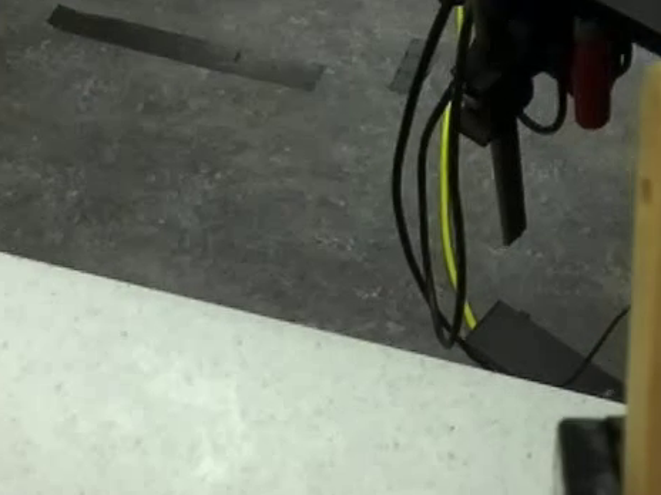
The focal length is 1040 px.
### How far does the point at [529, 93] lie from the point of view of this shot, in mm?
Roughly 527 mm from the viewpoint.

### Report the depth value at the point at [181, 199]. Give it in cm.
Roughly 145.4 cm from the viewpoint.

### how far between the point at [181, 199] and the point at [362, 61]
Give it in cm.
I get 32.3 cm.

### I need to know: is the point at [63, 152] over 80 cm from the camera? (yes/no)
yes

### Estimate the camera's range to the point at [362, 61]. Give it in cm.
The point at [362, 61] sits about 151.1 cm away.

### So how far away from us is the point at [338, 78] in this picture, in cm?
It's about 150.5 cm away.

